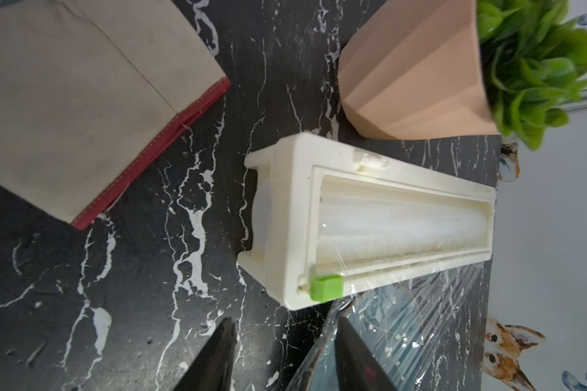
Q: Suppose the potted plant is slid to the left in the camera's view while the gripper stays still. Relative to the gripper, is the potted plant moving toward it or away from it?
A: toward it
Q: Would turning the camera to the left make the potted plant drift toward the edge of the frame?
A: yes
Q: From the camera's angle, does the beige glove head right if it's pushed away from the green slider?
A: no
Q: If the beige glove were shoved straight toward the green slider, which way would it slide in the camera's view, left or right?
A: right
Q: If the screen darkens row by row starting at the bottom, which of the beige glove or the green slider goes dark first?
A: the green slider
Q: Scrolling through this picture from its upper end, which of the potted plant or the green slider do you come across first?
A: the potted plant
